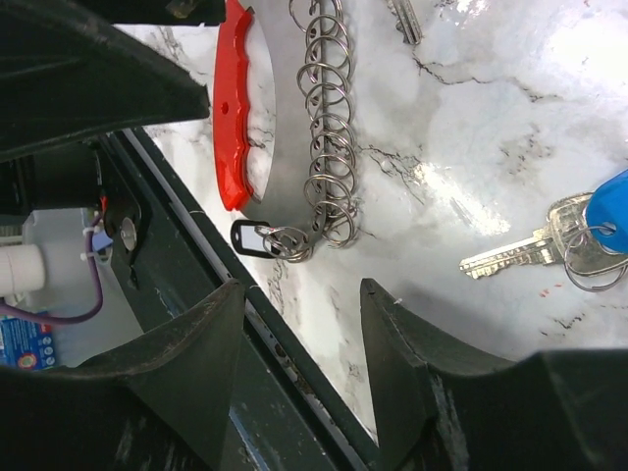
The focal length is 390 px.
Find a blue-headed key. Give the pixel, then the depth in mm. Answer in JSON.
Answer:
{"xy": [613, 211], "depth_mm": 106}

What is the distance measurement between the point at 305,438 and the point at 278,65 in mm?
207

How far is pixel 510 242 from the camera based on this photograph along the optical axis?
0.430ft

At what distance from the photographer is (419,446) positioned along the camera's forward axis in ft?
0.224

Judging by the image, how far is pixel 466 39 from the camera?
13.3 cm

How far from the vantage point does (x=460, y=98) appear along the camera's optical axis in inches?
5.40

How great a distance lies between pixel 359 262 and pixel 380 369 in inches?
2.98

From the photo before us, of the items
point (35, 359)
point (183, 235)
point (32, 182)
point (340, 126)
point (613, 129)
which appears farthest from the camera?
point (35, 359)

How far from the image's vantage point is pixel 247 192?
0.732 feet

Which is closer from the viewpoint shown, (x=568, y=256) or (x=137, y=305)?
(x=568, y=256)

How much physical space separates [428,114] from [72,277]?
53.2 centimetres

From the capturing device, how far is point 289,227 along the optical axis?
20.2cm

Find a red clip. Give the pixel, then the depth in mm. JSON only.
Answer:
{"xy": [234, 108], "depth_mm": 218}

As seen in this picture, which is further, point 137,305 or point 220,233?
point 137,305

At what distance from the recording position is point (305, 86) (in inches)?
7.37

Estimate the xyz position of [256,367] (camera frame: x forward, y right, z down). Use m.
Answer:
(0.246, -0.038, 0.083)

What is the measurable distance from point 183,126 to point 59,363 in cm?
55.4

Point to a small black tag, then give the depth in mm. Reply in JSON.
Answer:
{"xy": [250, 237], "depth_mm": 230}

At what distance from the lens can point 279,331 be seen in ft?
0.767

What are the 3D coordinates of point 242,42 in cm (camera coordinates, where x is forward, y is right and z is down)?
(21.5, -4.1, -11.0)
